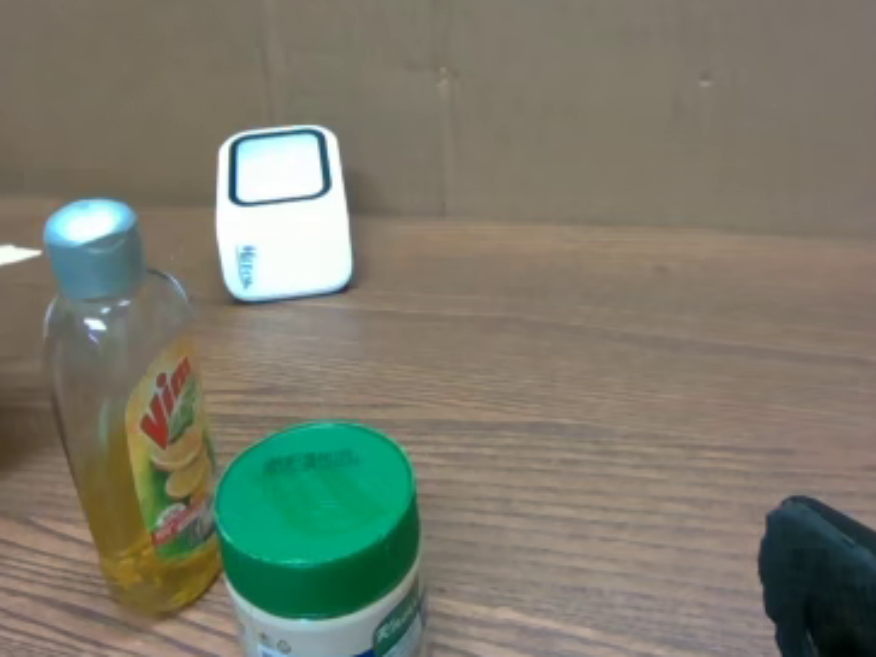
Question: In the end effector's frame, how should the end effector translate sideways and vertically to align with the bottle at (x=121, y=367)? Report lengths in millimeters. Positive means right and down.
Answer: -94, 80

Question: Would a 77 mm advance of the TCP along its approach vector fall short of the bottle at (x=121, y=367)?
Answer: Yes.

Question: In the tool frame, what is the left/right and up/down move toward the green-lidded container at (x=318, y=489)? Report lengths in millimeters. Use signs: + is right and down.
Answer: -24, 104

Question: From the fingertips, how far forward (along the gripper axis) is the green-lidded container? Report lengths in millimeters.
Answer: 124

